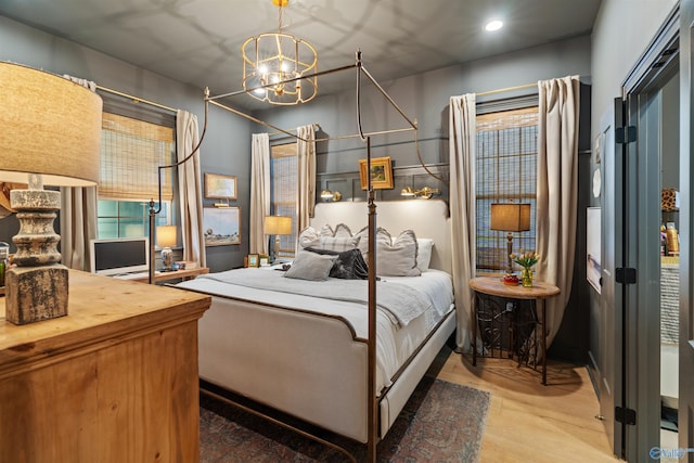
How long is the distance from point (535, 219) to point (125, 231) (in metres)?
4.50

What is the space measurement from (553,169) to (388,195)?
5.68 feet

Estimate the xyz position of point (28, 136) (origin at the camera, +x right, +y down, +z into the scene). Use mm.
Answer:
(-600, -180, 616)

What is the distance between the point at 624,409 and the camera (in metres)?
1.90

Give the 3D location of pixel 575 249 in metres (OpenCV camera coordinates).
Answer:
(2.16, 0.17, 3.09)

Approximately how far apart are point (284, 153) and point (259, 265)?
170 centimetres

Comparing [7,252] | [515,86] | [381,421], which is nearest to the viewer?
[7,252]

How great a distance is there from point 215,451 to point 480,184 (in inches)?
129

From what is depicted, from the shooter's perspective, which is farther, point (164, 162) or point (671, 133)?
point (164, 162)

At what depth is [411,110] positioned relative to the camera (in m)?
3.90

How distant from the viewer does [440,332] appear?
2881 mm

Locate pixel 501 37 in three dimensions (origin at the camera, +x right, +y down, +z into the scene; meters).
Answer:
(1.46, -1.84, 3.09)

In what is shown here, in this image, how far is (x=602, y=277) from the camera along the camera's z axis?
2273 mm

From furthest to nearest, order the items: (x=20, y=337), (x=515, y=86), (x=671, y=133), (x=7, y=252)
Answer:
(x=515, y=86) → (x=671, y=133) → (x=7, y=252) → (x=20, y=337)

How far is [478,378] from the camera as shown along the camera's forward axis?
2.82 m

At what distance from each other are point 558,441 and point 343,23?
3524 mm

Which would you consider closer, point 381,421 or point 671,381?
point 381,421

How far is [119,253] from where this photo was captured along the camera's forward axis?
334cm

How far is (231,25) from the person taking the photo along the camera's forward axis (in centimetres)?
293

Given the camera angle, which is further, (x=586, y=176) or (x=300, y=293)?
(x=586, y=176)

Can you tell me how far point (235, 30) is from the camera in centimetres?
301

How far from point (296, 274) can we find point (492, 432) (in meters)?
1.86

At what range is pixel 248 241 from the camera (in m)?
5.02
